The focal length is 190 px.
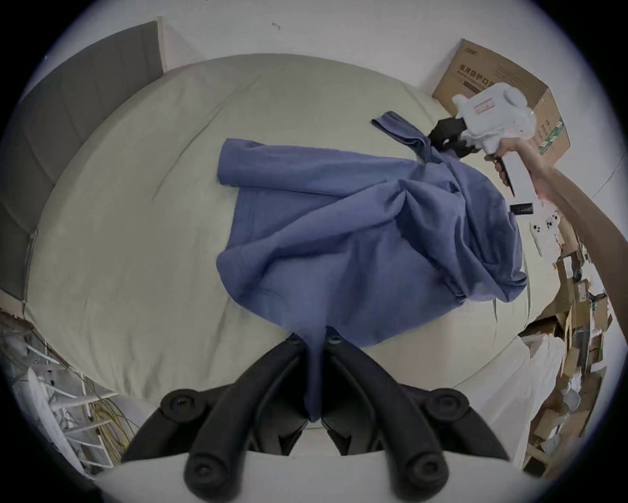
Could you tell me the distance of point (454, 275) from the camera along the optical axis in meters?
0.147

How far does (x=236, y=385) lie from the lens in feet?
0.182

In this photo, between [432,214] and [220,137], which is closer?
[432,214]

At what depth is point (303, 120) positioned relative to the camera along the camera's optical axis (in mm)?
242

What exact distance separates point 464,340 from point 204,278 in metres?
0.273

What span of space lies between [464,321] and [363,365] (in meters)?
0.180

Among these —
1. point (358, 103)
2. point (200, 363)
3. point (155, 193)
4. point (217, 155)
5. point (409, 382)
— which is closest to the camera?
point (200, 363)

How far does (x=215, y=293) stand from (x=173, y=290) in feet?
0.130

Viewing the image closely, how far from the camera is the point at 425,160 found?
0.255 meters

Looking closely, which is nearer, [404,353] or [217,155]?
[404,353]

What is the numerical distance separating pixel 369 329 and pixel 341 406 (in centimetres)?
8.1

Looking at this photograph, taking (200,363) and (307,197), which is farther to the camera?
(307,197)

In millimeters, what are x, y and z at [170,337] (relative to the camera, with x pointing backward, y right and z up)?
(-109, -114, -67)

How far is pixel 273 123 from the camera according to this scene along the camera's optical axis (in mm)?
226

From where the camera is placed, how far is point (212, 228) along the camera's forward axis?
0.493 feet

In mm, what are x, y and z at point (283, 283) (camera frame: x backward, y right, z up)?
(-133, -23, -23)

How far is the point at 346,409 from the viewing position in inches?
2.41

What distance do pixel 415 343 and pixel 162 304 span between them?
226mm

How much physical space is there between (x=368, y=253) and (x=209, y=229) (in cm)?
14.4

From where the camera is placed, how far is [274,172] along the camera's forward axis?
165 millimetres

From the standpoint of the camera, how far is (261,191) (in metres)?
0.172

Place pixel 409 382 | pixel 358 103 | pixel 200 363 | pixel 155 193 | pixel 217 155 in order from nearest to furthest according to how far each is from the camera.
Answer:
pixel 200 363
pixel 409 382
pixel 155 193
pixel 217 155
pixel 358 103

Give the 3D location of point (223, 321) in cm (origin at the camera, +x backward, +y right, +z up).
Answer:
(-12.4, -6.9, -5.2)
